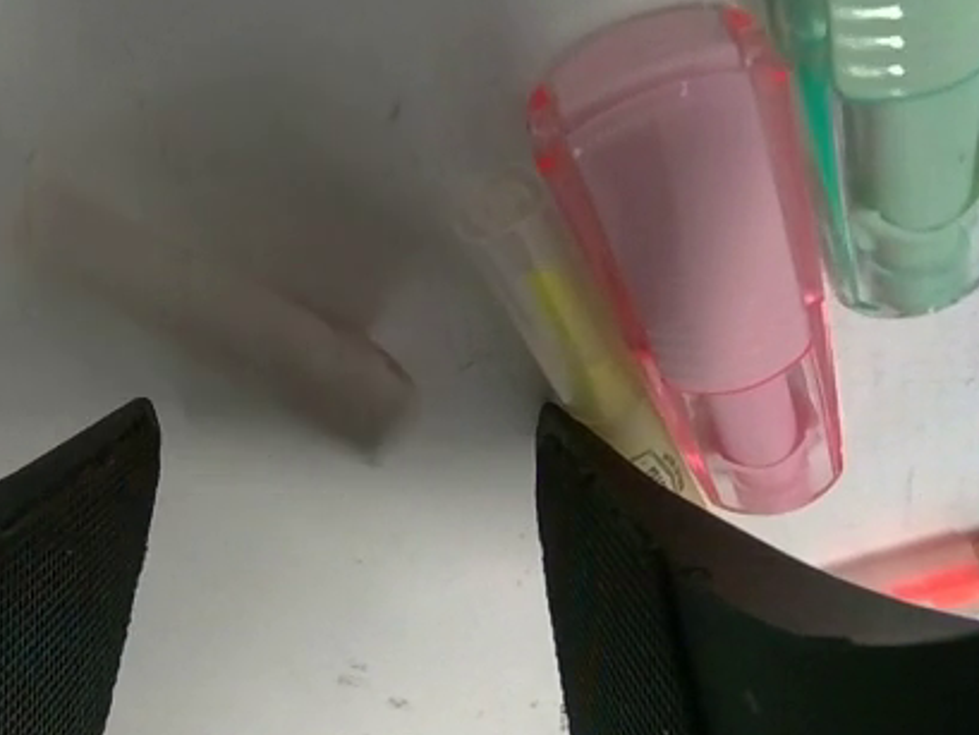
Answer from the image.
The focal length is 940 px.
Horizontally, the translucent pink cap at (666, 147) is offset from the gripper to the right.
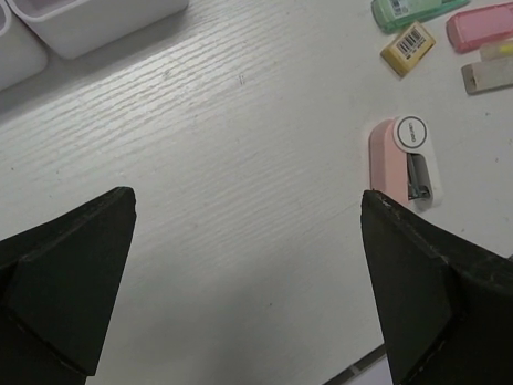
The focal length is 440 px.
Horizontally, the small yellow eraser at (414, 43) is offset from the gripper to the right.
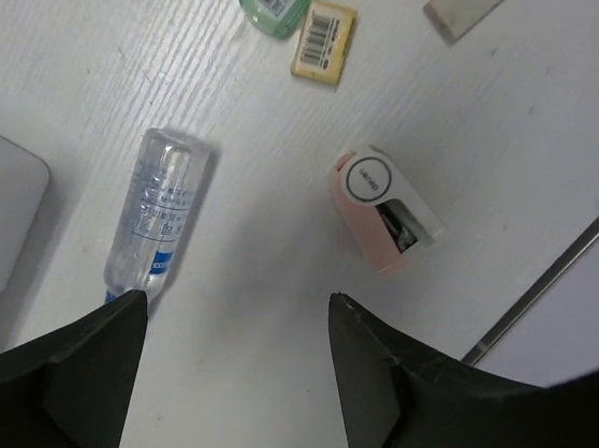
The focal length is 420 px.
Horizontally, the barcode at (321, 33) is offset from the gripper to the right.
